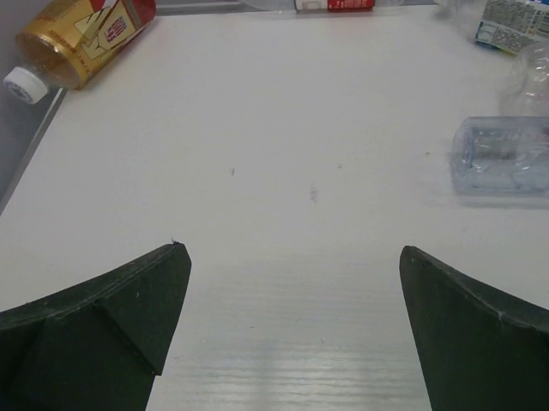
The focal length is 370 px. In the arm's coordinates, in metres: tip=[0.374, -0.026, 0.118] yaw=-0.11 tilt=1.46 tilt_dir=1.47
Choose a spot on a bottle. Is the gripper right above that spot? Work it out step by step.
Bottle: at (538, 156)
Going straight down, the gripper lands at: (310, 327)
Gap right in the picture ≈ 0.158 m
Gap up in the picture ≈ 0.102 m
Picture right, in the arm's axes = (cos(yaw), sin(yaw)) = (cos(-0.11), sin(-0.11)) = (0.994, -0.110)
Picture up, in the arm's axes = (-sin(yaw), cos(yaw)) = (0.110, 0.994)
Move = gap right × picture right + gap up × picture up = 0.158 × (0.994, -0.110) + 0.102 × (0.110, 0.994) = (0.168, 0.084) m
New position = tip + move = (0.374, -0.026) + (0.168, 0.084) = (0.542, 0.058) m
Distance to move = √(0.168² + 0.084²) = 0.188 m
Lined up (within 0.02 m)? 0.188 ≥ 0.02, so no
